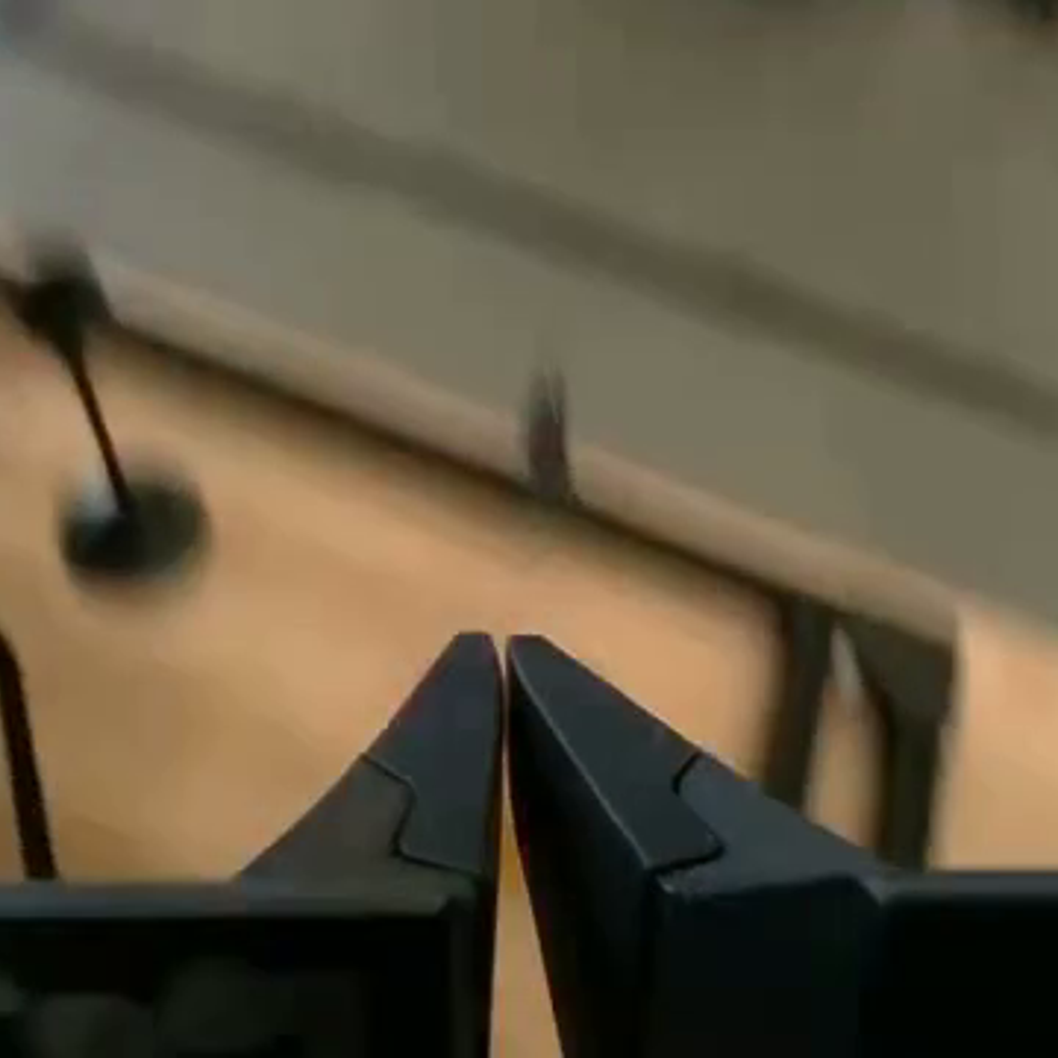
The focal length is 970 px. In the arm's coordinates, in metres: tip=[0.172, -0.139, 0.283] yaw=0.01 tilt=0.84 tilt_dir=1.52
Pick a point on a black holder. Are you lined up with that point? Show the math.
Black holder: pixel (130, 515)
Going straight down, the gripper lands at: (401, 925)
Gap right in the image ~ -0.129 m
Gap up in the image ~ 0.173 m
Image right, in the arm's axes = (cos(yaw), sin(yaw)) = (cos(0.01), sin(0.01)) = (1.000, 0.010)
Image up, in the arm's axes = (-sin(yaw), cos(yaw)) = (-0.010, 1.000)
Move = gap right * image right + gap up * image up = -0.129 * (1.000, 0.010) + 0.173 * (-0.010, 1.000) = (-0.131, 0.172) m
Target = tip + move = (0.172, -0.139) + (-0.131, 0.172) = (0.041, 0.033) m
Length of the move = sqrt((-0.131)**2 + 0.172**2) = 0.216 m
Lined up (within 0.02 m)? 0.216 >= 0.02, so no
